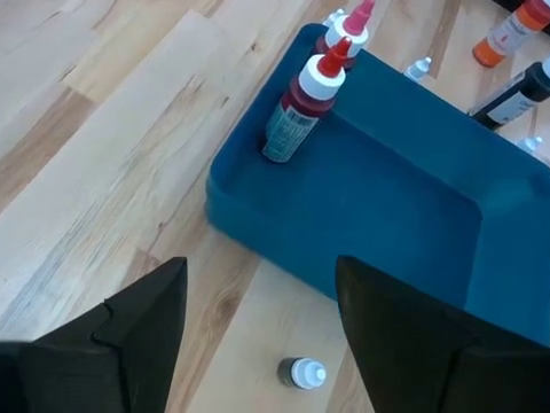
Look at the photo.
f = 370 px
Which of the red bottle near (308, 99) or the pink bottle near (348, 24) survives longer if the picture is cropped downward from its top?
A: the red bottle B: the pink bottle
A

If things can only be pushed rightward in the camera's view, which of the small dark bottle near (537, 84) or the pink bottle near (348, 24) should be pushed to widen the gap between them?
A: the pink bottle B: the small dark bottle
B

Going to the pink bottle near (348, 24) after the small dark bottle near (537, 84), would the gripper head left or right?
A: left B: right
A

